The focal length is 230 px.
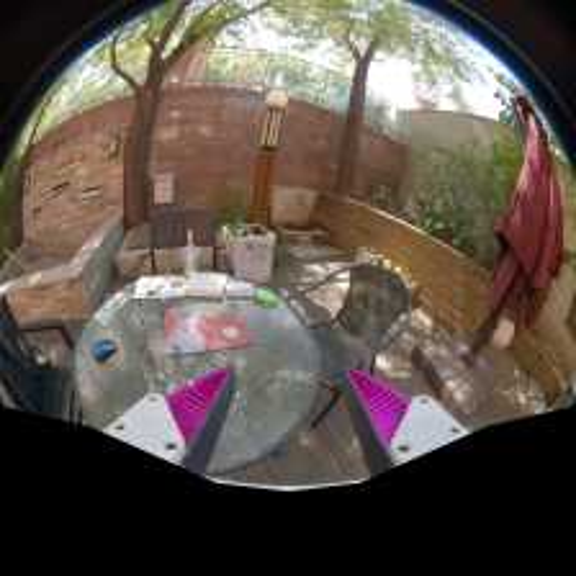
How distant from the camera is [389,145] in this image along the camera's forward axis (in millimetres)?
4019

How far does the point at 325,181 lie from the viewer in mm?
3895

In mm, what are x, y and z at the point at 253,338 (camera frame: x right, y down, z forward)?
(-103, 148, 641)

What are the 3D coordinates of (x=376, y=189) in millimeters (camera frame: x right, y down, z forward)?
(1886, -2101, 4225)

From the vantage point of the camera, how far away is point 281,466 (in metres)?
0.85

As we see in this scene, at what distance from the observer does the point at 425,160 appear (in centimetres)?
358.7

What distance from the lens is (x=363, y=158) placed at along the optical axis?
155.77 inches

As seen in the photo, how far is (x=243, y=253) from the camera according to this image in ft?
6.65

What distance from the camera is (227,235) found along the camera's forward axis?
2006 mm

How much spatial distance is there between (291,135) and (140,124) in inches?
97.29

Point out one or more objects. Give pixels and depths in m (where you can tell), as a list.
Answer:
- wooden railing (412, 258): 2.391 m
- metal chair (369, 304): 1.183 m
- mouse (104, 348): 0.435 m
- folded red umbrella (533, 219)
- brick wall (181, 142): 2.535 m
- white planter (248, 250): 2.047 m

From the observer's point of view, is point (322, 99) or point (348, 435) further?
point (322, 99)

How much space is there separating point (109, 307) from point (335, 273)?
1.14 meters

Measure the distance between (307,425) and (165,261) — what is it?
2.04 meters

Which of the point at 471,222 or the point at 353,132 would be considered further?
the point at 353,132

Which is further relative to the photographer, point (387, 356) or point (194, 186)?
point (194, 186)

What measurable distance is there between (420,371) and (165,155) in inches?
160.32

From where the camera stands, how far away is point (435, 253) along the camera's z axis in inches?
82.74
